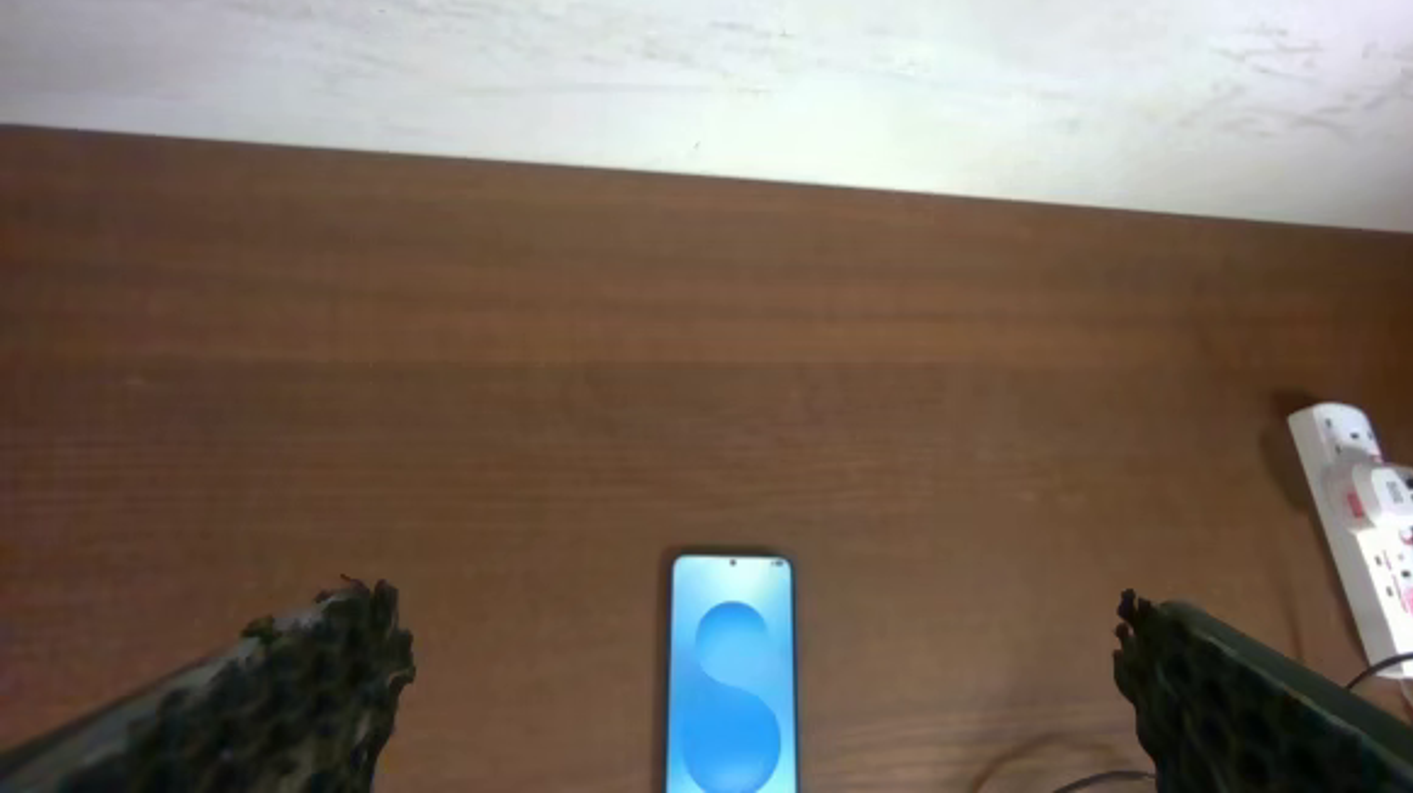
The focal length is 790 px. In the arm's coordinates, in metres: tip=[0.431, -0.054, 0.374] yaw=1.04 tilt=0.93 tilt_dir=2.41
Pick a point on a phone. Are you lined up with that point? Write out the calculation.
Phone: pixel (733, 743)
Going straight down, the gripper lands at: (589, 709)
Gap right in the picture ~ 0.079 m
Gap up in the picture ~ -0.016 m
Picture right, in the arm's axes = (cos(yaw), sin(yaw)) = (cos(1.04), sin(1.04)) = (0.506, 0.862)
Picture up, in the arm's axes = (-sin(yaw), cos(yaw)) = (-0.862, 0.506)
Move = gap right * picture right + gap up * picture up = 0.079 * (0.506, 0.862) + (-0.016) * (-0.862, 0.506) = (0.054, 0.060) m
Goal = tip + move = (0.431, -0.054) + (0.054, 0.060) = (0.485, 0.006) m
Distance to move = sqrt(0.054**2 + 0.060**2) = 0.081 m
Lined up (within 0.02 m)? 0.081 >= 0.02, so no
